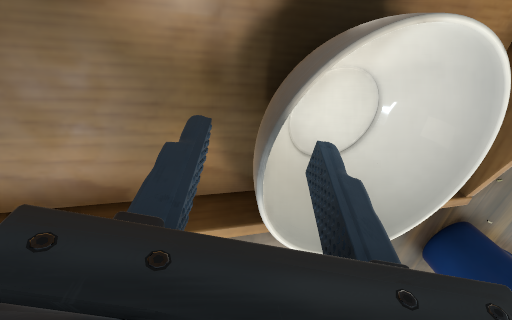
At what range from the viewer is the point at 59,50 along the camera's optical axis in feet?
0.49

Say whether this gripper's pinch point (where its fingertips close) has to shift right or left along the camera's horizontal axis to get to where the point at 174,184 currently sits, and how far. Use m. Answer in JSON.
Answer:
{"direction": "left", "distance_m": 0.028}

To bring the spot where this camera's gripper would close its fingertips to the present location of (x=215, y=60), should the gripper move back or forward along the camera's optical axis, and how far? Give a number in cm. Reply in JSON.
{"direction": "forward", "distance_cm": 2.3}

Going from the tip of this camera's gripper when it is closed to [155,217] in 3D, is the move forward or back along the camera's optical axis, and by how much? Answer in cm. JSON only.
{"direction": "back", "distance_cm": 7.4}

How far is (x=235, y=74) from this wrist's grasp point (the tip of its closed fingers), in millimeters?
57

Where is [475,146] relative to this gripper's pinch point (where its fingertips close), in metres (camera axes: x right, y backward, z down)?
(0.135, -0.039, -0.002)

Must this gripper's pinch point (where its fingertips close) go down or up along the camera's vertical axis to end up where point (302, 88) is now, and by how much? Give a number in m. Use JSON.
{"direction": "up", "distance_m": 0.022}

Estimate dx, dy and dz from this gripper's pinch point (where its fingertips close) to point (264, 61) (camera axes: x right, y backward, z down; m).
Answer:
(0.003, -0.032, -0.053)

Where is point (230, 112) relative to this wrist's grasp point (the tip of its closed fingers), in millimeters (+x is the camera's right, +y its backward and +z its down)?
(-19, -45, -24)

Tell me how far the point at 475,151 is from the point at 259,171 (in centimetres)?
14.5

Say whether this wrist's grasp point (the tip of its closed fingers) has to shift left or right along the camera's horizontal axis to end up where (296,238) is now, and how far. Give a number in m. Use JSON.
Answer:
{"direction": "right", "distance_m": 0.023}

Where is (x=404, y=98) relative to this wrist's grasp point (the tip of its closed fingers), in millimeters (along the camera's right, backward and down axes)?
(98, -56, -35)

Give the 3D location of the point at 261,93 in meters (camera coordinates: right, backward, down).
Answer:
(0.004, -0.196, -0.043)

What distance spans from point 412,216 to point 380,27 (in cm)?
14.5

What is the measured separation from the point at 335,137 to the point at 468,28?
0.11m

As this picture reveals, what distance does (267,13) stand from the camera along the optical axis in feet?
0.56

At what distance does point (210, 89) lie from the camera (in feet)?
0.61

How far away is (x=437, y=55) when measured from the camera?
17.4 centimetres

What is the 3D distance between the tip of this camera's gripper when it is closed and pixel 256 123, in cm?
5.8

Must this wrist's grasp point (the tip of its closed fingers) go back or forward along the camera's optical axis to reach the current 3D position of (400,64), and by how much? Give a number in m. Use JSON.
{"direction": "forward", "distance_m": 0.037}
